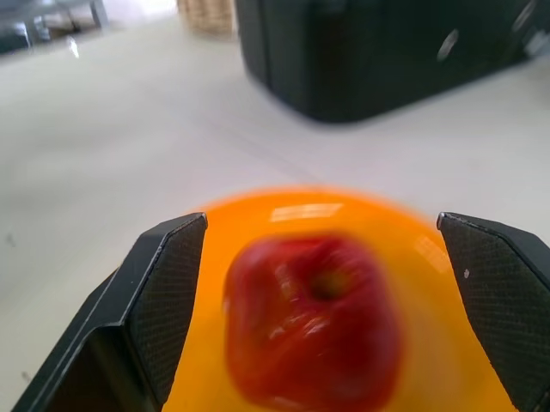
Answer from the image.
**Question:** Camera-wise, the spot at pixel (301,156) or the spot at pixel (481,308), which is closer?
**Answer:** For the spot at pixel (301,156) versus the spot at pixel (481,308), closer to the camera is the spot at pixel (481,308).

**Question:** How far is the spot at pixel (183,317) from me, looking through this camera?
**Answer:** The distance from the camera to the spot at pixel (183,317) comes out to 8.0 cm.

**Question:** Give me the depth of the spot at pixel (161,356).
**Answer:** The distance from the camera to the spot at pixel (161,356) comes out to 6.8 cm.

**Question:** Distance from the spot at pixel (301,156) to the spot at pixel (178,295)?
**Answer:** The distance separating the spot at pixel (178,295) and the spot at pixel (301,156) is roughly 23.4 cm.

